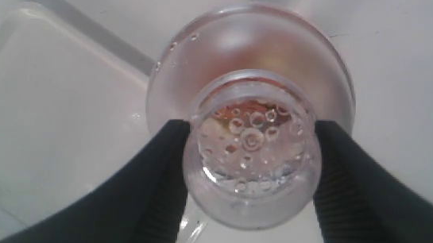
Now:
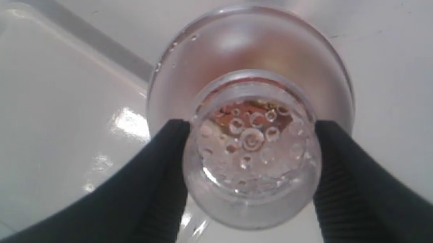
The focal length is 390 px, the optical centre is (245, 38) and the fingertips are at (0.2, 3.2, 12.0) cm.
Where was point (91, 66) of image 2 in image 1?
[100, 64]
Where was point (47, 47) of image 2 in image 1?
[57, 45]
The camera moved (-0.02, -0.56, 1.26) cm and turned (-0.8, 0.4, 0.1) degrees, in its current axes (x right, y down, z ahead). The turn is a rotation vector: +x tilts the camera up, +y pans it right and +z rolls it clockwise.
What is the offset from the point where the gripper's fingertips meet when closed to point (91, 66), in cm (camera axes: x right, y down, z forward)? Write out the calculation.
Same point in image 1: (100, 64)
Lens distortion: small
With the camera's turn undone = (100, 64) rotated by (0.8, -0.4, -0.1) degrees = (97, 59)
Shift in y = 59 - 66 = -7 px, too small to triangulate
Depth ≈ 32.7 cm
Right of the camera = (x - centre x) * depth / focal length = (91 - 245) * 32.7 / 390 = -12.9 cm
Down from the camera = (y - centre y) * depth / focal length = (66 - 38) * 32.7 / 390 = 2.3 cm
Offset = (right, down, depth) - fingertips = (-12.9, 2.3, 32.7) - (0.2, 3.2, 12.0) = (-13.1, -0.9, 20.7) cm
Between the fingers? no
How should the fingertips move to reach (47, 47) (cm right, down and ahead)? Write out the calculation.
Same point in image 1: (57, 45)
Lens distortion: small
With the camera's turn undone = (57, 45) rotated by (0.8, -0.4, -0.1) degrees = (54, 40)
Shift in x = 54 - 47 = 7 px, too small to triangulate
Depth ≈ 32.7 cm
Right of the camera ≈ -16.4 cm
Down from the camera ≈ 0.8 cm
Offset = (right, down, depth) - fingertips = (-16.4, 0.8, 32.7) - (0.2, 3.2, 12.0) = (-16.6, -2.4, 20.7) cm
Between the fingers? no
